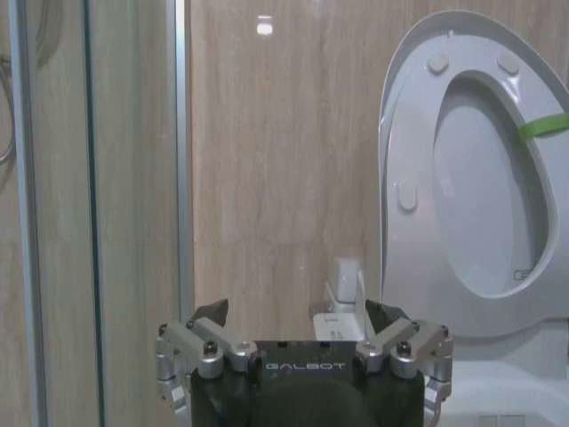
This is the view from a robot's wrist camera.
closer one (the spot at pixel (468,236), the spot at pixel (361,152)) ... spot at pixel (468,236)
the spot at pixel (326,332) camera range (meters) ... 0.576
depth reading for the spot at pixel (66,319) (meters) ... 0.786
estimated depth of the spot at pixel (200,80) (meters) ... 0.797
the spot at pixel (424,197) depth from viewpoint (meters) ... 0.477
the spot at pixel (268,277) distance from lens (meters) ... 0.819
